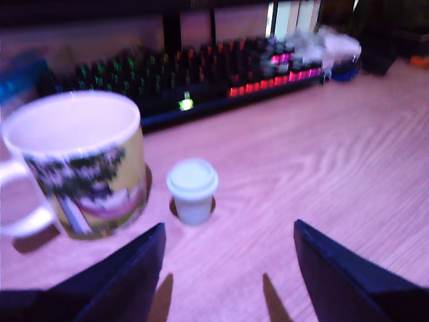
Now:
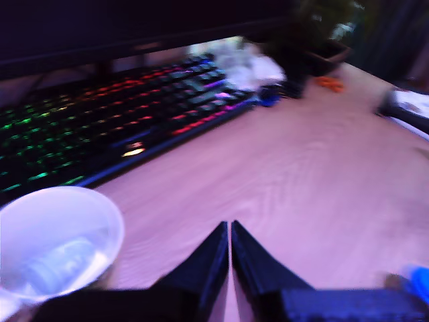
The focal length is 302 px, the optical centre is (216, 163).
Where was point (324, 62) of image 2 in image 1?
[417, 41]
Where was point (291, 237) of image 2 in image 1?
[353, 194]
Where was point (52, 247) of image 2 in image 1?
hidden
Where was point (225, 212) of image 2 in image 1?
[276, 164]
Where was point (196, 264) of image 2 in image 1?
on the gripper
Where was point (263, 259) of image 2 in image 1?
on the gripper
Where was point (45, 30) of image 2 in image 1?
out of view
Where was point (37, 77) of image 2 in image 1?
[116, 52]
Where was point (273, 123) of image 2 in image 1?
[347, 95]
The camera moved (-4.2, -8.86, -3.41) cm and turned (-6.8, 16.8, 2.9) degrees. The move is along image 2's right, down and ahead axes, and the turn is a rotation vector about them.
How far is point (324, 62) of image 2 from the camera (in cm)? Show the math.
In image 1: (417, 41)
Lens distortion: small
With the camera's turn undone = (417, 41) rotated by (6.8, -16.8, -2.9) degrees = (308, 9)
Disparity in y = 9 - 62 = -53 px
Pixels from centre = 9 - 163 = -154 px
Depth = (focal length * move down - pixels from centre * move ahead) / disparity = (302 * (-8.86) - (-154) * (-3.41)) / (-53) = (-2675.72 - 525.14) / (-53) = -3200.86 / (-53) = 60.4 cm
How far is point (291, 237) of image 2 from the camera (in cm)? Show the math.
In image 1: (353, 194)
Lens distortion: small
With the camera's turn undone = (353, 194) rotated by (6.8, -16.8, -2.9) degrees = (256, 153)
Disparity in y = 153 - 237 = -84 px
Pixels from centre = 153 - 163 = -10 px
Depth = (focal length * move down - pixels from centre * move ahead) / disparity = (302 * (-8.86) - (-10) * (-3.41)) / (-84) = (-2675.72 - 34.1) / (-84) = -2709.82 / (-84) = 32.3 cm
